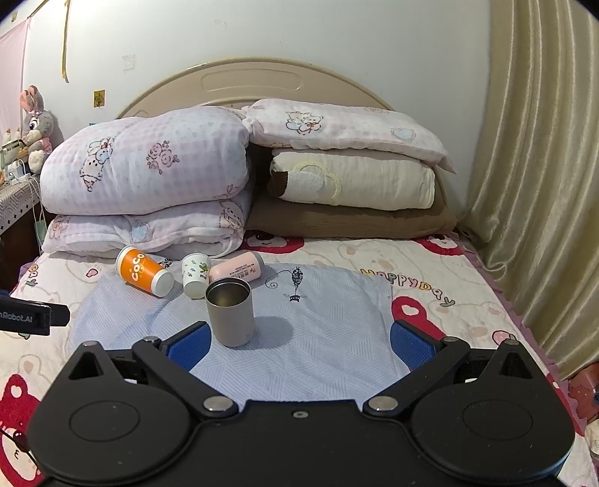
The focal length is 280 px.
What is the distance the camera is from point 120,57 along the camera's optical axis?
0.825 metres

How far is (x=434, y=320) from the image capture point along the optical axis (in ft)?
1.887

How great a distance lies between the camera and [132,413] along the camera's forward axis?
0.154 feet

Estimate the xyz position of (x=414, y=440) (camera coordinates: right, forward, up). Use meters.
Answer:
(0.023, 0.044, -0.036)

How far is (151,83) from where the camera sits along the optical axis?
3.043 feet

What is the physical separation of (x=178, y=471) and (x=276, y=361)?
433 mm

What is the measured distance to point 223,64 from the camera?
87.2 cm

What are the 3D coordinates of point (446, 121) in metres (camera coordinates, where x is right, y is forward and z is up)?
(0.688, 1.071, 0.656)

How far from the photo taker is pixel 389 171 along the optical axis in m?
0.726

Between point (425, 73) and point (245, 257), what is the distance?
1.125 m

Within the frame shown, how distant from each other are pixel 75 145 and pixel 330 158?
2.418 feet

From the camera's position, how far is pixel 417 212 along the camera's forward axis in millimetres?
803

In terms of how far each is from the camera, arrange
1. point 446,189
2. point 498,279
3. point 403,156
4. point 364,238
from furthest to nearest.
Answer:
point 446,189
point 498,279
point 364,238
point 403,156

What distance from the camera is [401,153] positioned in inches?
28.36

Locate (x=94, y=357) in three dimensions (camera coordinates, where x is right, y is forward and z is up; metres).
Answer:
(-0.069, 0.069, -0.032)

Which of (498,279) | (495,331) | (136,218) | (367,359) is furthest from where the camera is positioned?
(498,279)

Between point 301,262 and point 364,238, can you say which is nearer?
point 301,262

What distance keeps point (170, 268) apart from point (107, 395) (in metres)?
0.646

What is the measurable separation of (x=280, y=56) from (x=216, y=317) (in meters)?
1.050

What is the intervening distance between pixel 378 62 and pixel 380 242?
799mm

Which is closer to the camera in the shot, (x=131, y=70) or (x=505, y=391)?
(x=505, y=391)

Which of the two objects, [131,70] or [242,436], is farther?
[131,70]

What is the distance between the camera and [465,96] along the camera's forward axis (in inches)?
39.20
